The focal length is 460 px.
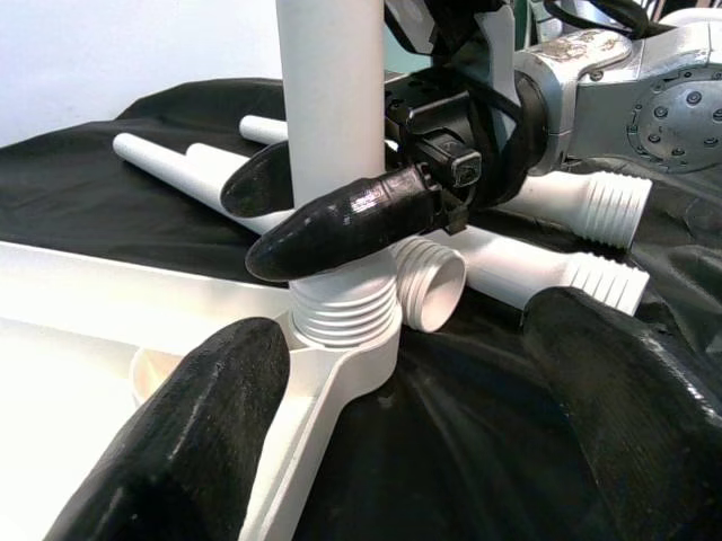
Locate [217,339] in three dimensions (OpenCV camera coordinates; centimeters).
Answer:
(-2.7, 1.3, 8.4)

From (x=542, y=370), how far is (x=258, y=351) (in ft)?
0.195

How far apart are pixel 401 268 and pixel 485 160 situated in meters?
0.071

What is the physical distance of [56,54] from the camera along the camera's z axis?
56.4cm

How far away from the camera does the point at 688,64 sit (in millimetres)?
179

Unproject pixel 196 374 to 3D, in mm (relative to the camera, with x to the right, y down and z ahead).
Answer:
(-27, 17, 72)

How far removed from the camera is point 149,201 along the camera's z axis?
375mm

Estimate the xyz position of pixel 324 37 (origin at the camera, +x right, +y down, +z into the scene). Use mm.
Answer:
(-13, -72, 140)

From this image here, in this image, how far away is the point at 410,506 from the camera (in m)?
0.177

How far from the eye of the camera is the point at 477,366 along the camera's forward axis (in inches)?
9.14

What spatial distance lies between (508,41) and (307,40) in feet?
0.236

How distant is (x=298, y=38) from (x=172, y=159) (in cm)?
25.6

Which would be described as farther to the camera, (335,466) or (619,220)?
(619,220)

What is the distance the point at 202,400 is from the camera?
0.219ft

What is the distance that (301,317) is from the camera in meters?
0.193

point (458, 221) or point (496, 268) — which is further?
point (496, 268)

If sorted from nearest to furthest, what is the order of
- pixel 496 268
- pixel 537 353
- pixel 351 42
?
pixel 537 353 < pixel 351 42 < pixel 496 268

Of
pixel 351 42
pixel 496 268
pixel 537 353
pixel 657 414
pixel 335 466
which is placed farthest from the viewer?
pixel 496 268

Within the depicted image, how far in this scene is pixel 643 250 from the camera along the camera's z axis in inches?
12.36

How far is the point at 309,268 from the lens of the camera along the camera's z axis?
163 mm

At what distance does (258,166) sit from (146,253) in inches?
6.07

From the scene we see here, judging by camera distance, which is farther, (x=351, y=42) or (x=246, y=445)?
(x=351, y=42)

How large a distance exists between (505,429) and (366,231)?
4.58 inches
